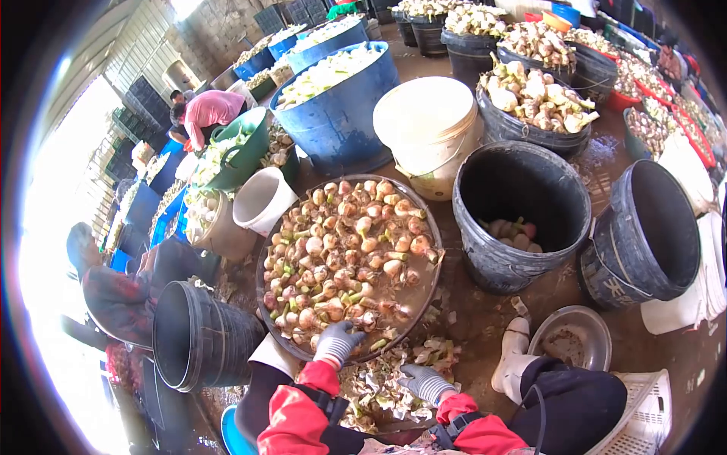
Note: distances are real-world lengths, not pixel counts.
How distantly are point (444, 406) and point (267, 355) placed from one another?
50.9cm

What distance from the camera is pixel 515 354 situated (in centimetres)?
50.2

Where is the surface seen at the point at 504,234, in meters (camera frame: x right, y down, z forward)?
(0.380, 0.002, 0.681)

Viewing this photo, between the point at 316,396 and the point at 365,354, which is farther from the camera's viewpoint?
the point at 365,354

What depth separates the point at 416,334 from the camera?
690mm

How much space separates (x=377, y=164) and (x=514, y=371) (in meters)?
0.900

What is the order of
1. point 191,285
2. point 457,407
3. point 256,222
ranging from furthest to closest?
point 256,222 > point 191,285 > point 457,407

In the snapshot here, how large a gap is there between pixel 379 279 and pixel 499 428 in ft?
1.526

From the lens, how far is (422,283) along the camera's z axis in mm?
589

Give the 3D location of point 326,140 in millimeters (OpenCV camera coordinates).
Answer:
(-225, -359, 833)

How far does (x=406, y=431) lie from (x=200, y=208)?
116.5 cm

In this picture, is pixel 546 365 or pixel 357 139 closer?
pixel 546 365

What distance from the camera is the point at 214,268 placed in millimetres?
1054

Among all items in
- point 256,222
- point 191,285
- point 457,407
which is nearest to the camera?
point 457,407

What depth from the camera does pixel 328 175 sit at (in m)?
1.081

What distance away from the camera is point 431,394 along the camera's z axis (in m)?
0.382

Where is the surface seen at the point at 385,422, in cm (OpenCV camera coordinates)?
(0.2, 59.6, 56.9)

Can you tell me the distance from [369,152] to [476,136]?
43.8 cm

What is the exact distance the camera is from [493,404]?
0.516 meters

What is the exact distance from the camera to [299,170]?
1.194 metres

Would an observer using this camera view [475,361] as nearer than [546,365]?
No

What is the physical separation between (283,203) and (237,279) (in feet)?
1.759

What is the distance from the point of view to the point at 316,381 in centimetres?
34.3
